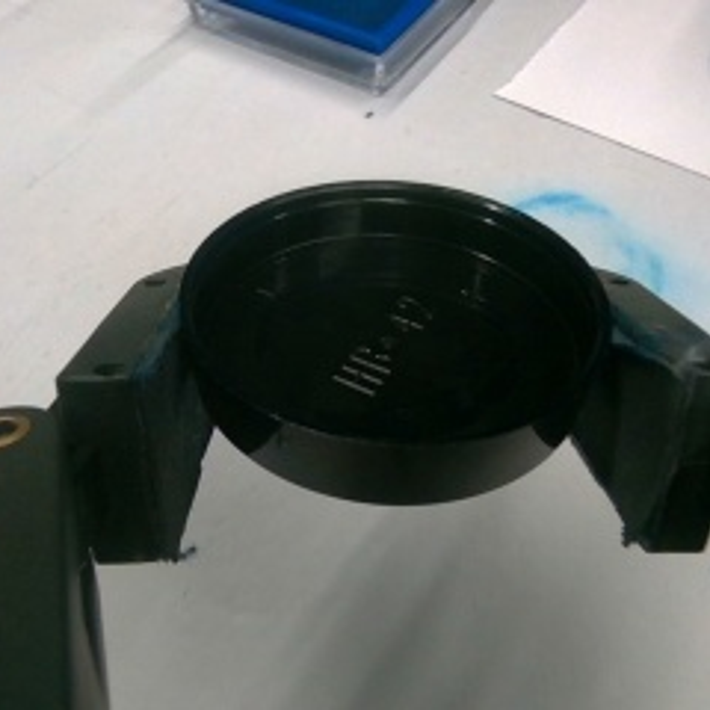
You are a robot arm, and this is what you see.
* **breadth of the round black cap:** 5.4cm
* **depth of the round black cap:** 9.2cm
